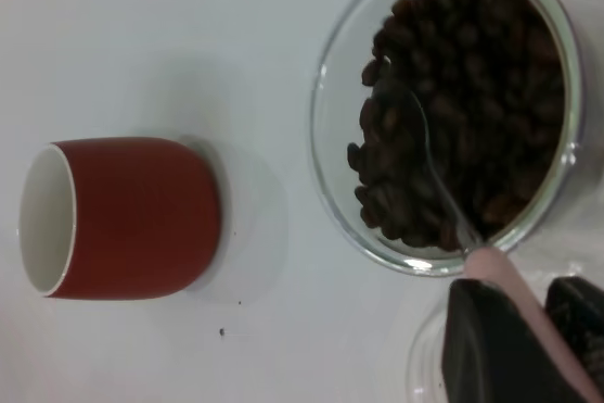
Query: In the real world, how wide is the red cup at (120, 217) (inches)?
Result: 4.4
